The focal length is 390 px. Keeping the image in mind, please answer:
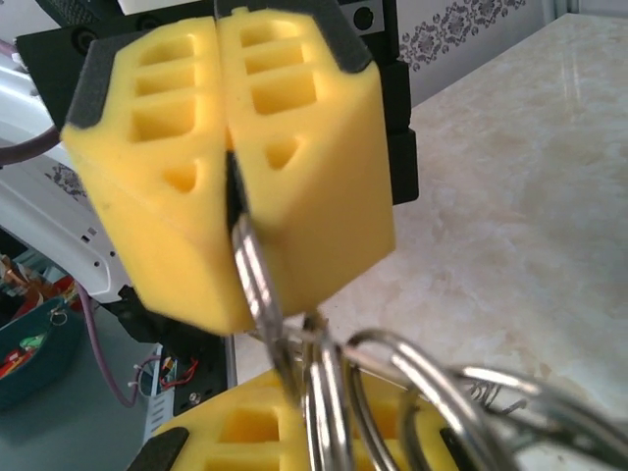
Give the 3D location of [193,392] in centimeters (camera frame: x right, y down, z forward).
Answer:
(-14.2, 18.0, 45.4)

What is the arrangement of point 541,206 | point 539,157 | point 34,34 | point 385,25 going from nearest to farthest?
point 34,34
point 385,25
point 541,206
point 539,157

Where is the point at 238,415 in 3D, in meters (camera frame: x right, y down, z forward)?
(-0.014, 0.032, 0.070)

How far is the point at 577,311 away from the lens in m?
0.318

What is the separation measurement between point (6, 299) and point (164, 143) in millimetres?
969

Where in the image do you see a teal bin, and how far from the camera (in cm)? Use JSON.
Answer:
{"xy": [29, 364], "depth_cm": 60.0}

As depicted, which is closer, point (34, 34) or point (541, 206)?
point (34, 34)

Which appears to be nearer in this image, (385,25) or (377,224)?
(377,224)

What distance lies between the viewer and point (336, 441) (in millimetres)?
59

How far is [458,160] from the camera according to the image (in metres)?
0.527

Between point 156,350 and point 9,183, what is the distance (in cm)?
31.1

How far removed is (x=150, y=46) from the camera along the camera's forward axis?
0.074 meters

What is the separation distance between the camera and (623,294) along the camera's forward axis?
31.0 centimetres

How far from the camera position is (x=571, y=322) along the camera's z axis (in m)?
0.315

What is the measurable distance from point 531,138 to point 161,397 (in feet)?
1.877

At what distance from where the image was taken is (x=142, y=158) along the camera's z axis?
0.052 meters

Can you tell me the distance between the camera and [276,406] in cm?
7.1

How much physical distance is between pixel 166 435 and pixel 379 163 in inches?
2.16
